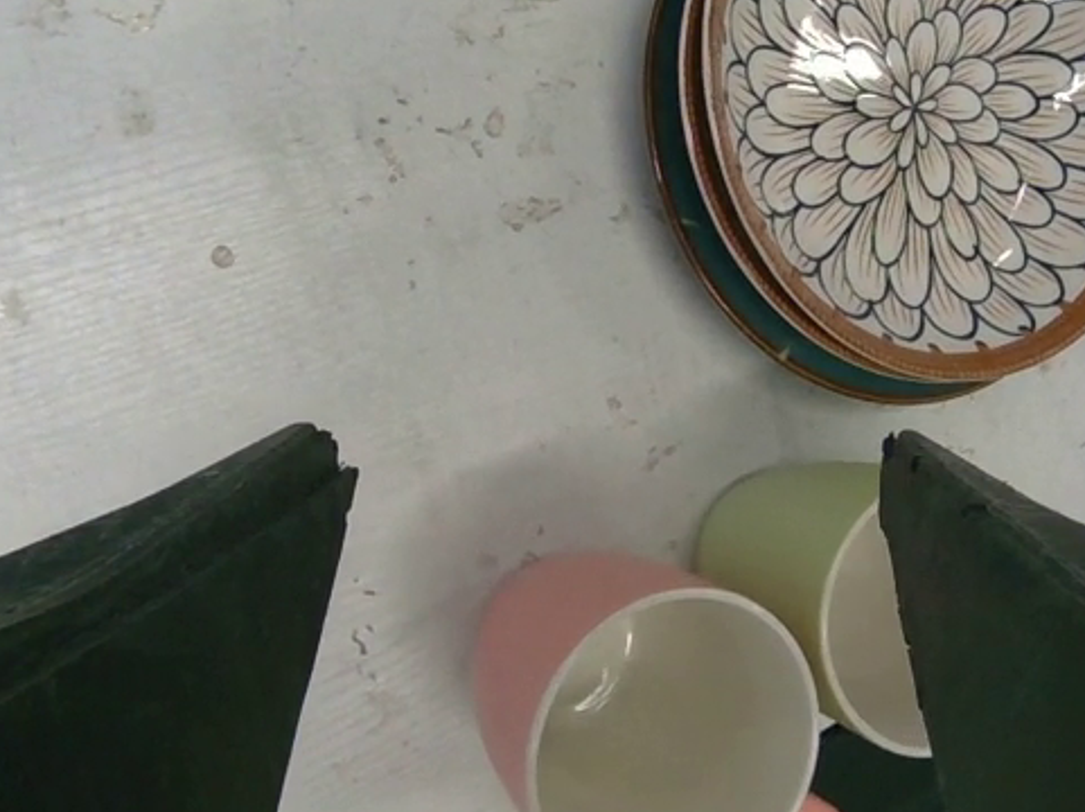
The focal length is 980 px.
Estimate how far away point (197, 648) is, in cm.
10.1
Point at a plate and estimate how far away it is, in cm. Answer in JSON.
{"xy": [934, 68], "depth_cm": 37.3}
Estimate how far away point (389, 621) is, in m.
0.319
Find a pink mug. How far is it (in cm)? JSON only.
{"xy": [641, 677], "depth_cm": 32.7}
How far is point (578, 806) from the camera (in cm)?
27.6
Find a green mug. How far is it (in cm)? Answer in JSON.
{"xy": [795, 549], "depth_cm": 28.8}
